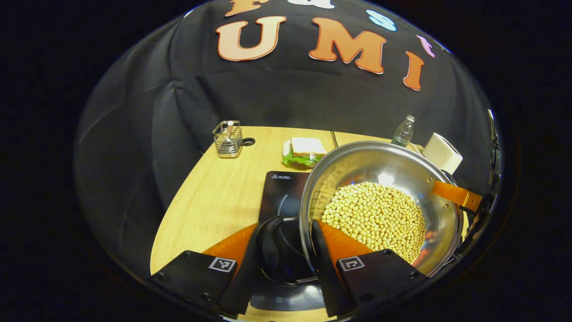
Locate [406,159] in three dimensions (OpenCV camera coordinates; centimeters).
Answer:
(22.2, -0.6, 19.2)

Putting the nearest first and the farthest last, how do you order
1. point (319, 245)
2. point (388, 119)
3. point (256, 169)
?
1. point (319, 245)
2. point (256, 169)
3. point (388, 119)

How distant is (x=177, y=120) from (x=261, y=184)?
0.527 metres

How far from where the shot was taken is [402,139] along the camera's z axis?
0.376 m

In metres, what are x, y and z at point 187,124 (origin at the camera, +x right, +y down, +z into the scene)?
(-0.477, -0.211, 0.550)

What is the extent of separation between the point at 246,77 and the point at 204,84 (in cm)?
21.0

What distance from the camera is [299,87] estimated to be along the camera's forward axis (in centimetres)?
50.8

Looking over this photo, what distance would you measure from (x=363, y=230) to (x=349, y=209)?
4.2cm

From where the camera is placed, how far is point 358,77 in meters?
0.445

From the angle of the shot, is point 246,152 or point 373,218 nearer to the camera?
point 373,218

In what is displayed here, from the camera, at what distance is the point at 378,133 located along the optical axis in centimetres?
65.2

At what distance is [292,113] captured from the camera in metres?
0.598

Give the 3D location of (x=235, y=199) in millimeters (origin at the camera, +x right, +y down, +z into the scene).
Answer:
(-118, 100, 315)

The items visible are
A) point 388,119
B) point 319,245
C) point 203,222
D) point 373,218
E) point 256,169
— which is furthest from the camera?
point 388,119

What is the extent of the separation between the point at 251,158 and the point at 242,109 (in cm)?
30.2

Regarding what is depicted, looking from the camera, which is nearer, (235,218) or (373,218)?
(373,218)

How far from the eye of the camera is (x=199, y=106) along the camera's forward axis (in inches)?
20.69

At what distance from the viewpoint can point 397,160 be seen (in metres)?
0.201

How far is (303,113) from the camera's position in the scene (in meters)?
0.595

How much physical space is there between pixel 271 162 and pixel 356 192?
283mm

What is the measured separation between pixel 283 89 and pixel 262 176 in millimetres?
410

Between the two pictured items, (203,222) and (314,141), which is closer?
(203,222)

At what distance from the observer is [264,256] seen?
0.300ft
